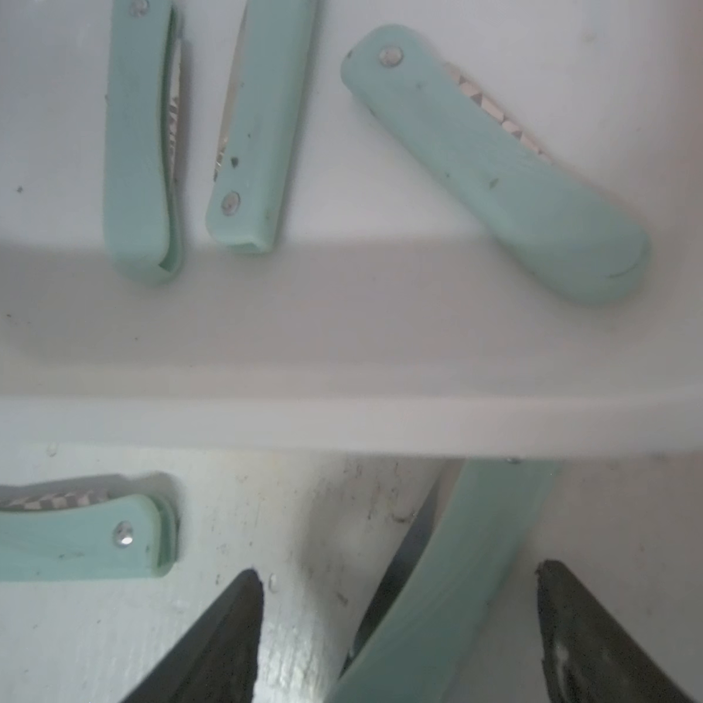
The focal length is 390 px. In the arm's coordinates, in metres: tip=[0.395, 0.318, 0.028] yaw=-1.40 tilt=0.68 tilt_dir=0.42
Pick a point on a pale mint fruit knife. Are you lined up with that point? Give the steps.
Pale mint fruit knife: pixel (556, 223)
Going straight down, the gripper lands at: (383, 576)
Offset right in the picture ≈ 0.046 m
Offset up in the picture ≈ 0.081 m
Picture right, in the arm's axes = (cos(yaw), sin(yaw)) = (cos(-1.40), sin(-1.40)) = (0.170, -0.985)
Picture up, in the arm's axes = (-sin(yaw), cos(yaw)) = (0.985, 0.170)
Move = offset right × picture right + offset up × picture up = 0.046 × (0.170, -0.985) + 0.081 × (0.985, 0.170) = (0.088, -0.032) m
Target = tip + move = (0.395, 0.318) + (0.088, -0.032) = (0.483, 0.286) m
Length of the move = √(0.088² + (-0.032)²) = 0.094 m
Lined up (within 0.02 m)? 0.094 ≥ 0.02, so no
